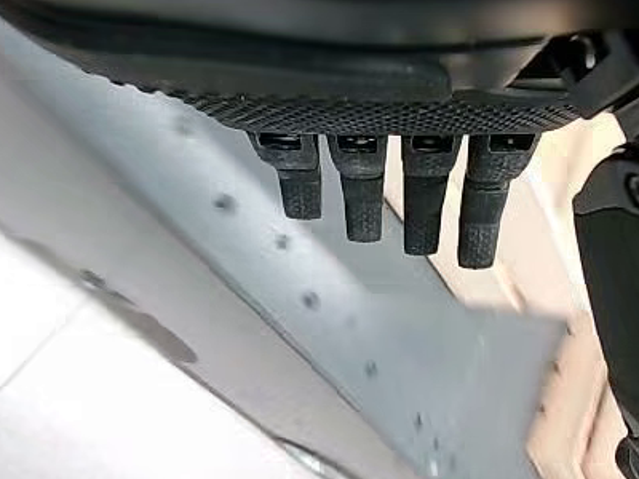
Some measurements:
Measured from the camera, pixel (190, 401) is 766 millimetres away.
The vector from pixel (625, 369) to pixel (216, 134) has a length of 258 millimetres.
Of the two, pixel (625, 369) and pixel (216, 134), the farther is pixel (216, 134).
